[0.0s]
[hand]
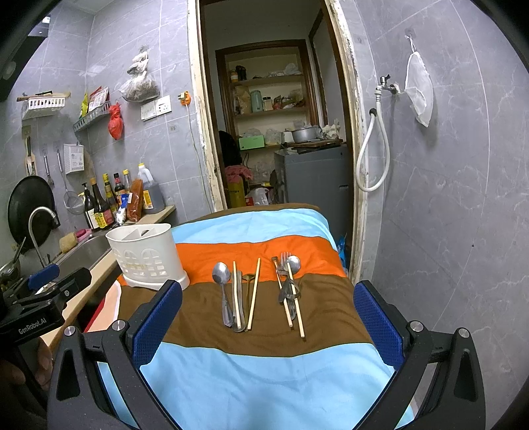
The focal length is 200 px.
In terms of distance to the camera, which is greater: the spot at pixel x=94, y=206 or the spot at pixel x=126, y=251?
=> the spot at pixel x=94, y=206
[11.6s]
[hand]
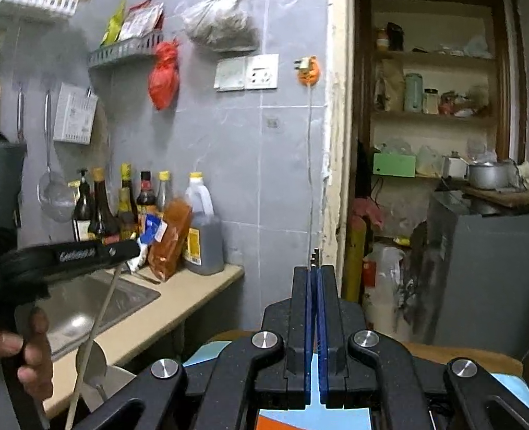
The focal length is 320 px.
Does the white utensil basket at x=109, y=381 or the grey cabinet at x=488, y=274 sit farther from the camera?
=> the grey cabinet
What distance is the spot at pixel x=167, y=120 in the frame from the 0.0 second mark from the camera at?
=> 31.0 inches
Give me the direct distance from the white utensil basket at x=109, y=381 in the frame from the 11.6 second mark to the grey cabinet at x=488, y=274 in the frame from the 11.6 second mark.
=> 44.7 inches
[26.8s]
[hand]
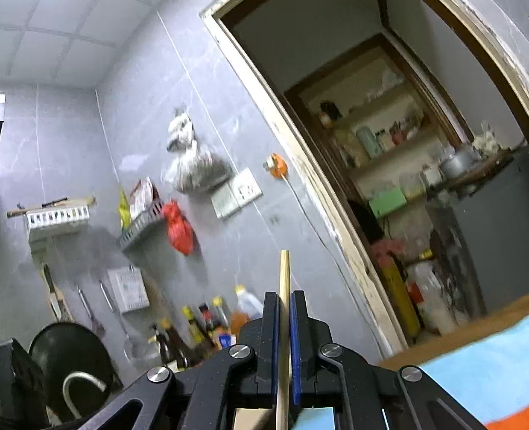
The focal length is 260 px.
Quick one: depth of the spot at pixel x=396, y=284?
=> 54.8 inches
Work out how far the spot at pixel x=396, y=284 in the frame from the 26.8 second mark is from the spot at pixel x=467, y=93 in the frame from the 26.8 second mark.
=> 47.3 inches
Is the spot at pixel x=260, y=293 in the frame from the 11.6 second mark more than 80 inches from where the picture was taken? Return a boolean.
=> false
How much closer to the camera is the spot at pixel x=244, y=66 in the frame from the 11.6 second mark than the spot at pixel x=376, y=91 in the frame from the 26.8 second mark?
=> 39.5 inches
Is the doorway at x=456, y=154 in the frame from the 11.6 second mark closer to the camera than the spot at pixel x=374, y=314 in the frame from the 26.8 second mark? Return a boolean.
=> false
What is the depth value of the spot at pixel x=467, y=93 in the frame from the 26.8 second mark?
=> 38.5 inches
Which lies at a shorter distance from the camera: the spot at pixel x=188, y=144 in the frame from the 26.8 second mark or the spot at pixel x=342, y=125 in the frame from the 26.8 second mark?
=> the spot at pixel x=188, y=144 in the frame from the 26.8 second mark
